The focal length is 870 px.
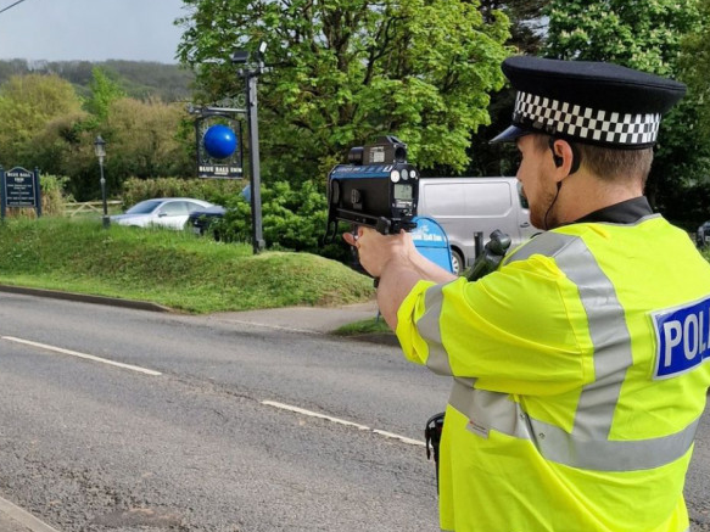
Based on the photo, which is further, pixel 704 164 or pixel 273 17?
pixel 704 164

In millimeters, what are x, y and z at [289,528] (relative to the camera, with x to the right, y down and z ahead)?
(-372, 1486, 4857)

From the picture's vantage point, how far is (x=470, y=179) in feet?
58.1

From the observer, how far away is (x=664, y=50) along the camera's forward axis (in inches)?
1316

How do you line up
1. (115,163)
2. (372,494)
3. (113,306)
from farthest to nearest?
(115,163), (113,306), (372,494)

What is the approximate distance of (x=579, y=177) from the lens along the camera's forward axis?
1.77 metres

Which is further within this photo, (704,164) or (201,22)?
(704,164)

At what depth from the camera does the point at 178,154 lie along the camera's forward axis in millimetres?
49460

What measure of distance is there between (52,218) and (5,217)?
1820 millimetres

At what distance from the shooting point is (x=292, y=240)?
1996 centimetres

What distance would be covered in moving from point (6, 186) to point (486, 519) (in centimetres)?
2428

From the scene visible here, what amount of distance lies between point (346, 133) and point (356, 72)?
1622mm

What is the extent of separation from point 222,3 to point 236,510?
17.1m

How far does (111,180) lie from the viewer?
165 feet

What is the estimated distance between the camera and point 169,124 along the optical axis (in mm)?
51712

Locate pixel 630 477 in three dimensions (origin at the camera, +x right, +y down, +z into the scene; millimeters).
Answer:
(524, 404, 1670)

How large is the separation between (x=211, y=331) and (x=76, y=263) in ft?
29.1

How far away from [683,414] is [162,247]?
17958 mm

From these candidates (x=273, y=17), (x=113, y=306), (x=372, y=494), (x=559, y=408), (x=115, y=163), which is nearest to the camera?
(x=559, y=408)

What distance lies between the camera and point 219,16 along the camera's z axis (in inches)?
799

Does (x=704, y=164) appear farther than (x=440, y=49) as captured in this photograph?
Yes

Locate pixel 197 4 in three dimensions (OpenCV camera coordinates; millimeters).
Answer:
(-3712, -6164, 20588)

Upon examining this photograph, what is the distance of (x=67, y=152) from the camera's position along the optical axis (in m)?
53.5
